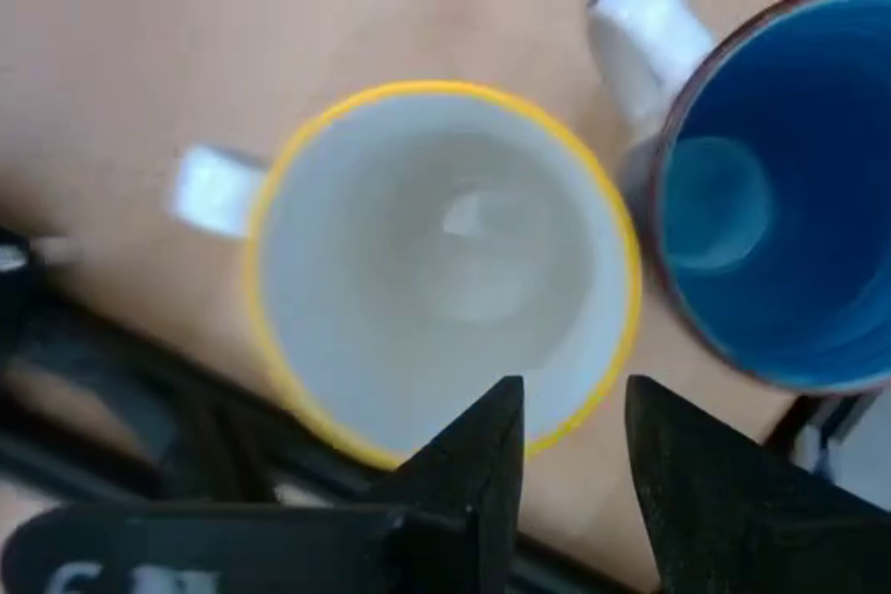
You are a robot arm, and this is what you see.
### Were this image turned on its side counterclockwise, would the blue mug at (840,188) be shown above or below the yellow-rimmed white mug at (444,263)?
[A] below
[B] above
B

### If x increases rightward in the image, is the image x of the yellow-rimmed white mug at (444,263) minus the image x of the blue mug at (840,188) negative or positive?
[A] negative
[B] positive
A

